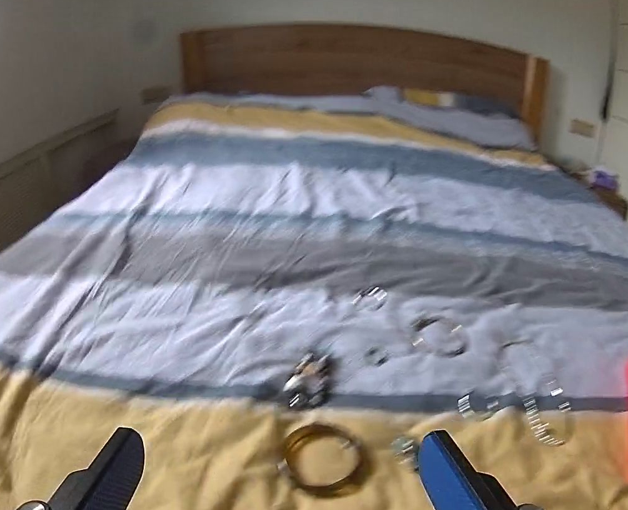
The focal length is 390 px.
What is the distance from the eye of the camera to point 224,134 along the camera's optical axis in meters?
1.351

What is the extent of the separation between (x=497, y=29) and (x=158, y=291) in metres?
2.045

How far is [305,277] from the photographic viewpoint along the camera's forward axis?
56.8cm

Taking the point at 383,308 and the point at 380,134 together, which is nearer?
the point at 383,308

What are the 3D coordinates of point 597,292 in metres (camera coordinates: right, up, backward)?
(0.532, -0.041, -0.579)

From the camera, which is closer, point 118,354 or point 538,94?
point 118,354

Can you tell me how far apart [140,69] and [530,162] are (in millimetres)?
1964

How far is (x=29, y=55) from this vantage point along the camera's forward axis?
3.752 ft

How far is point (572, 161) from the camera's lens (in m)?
1.880

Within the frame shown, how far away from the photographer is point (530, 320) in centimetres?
50.5

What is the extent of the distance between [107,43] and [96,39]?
0.114 meters

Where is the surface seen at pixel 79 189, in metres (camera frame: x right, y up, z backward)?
(-1.168, 0.387, -1.687)

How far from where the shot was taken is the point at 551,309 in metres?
0.529

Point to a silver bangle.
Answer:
(440, 335)

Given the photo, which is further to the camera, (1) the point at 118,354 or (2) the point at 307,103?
(2) the point at 307,103

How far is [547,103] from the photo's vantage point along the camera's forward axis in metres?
1.751

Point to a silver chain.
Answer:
[539,402]

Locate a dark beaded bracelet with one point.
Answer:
(309,380)

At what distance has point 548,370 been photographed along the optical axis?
416mm

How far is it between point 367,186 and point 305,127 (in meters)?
0.616
